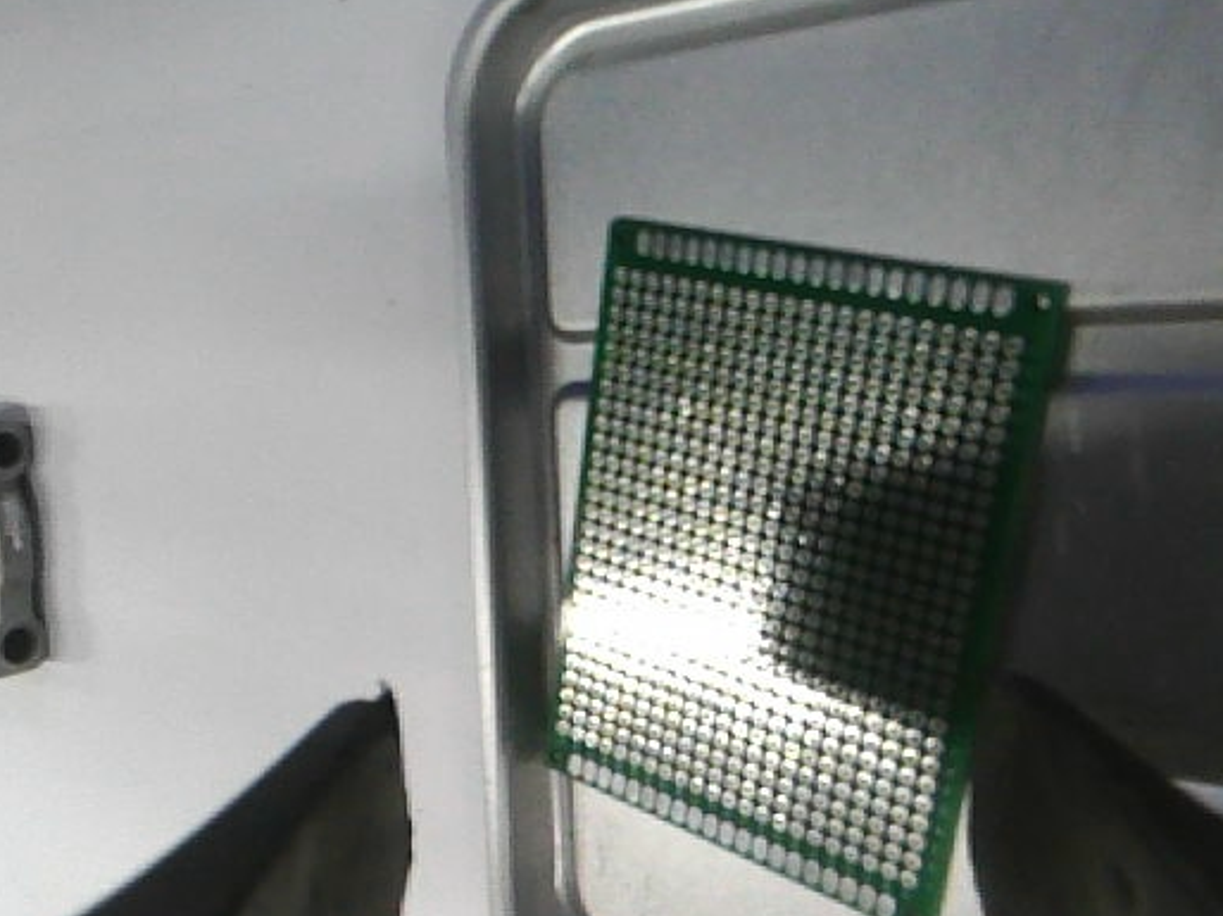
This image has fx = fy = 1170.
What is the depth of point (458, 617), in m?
0.18
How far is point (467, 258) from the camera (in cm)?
16.4
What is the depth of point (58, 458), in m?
0.24
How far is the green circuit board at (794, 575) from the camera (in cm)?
15.0
